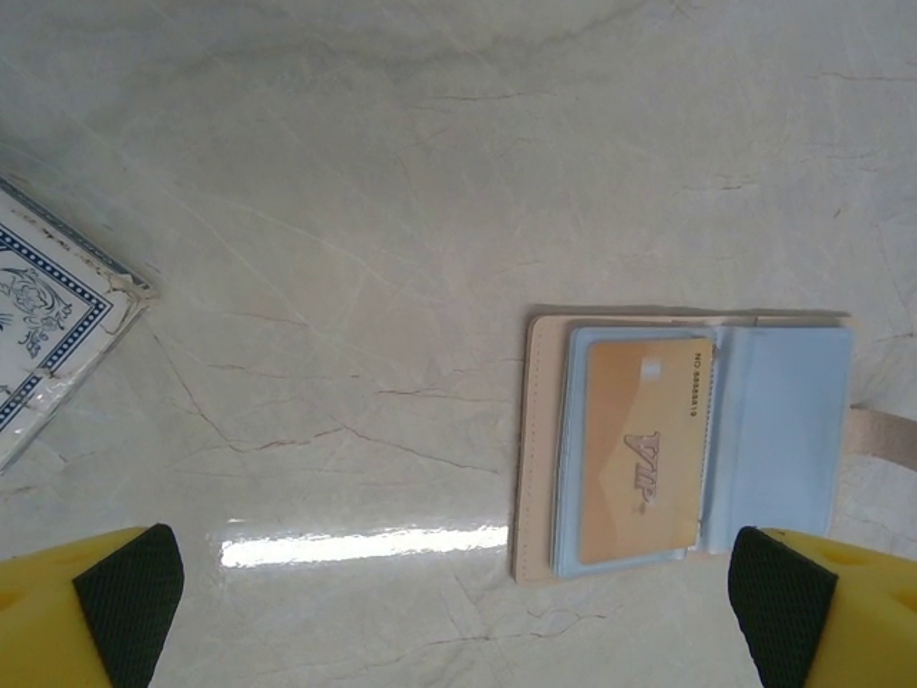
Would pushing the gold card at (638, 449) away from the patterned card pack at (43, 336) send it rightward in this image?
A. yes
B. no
A. yes

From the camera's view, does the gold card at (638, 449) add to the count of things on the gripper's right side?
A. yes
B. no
A. yes

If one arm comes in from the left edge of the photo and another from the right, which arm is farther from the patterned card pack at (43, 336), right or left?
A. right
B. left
A. right

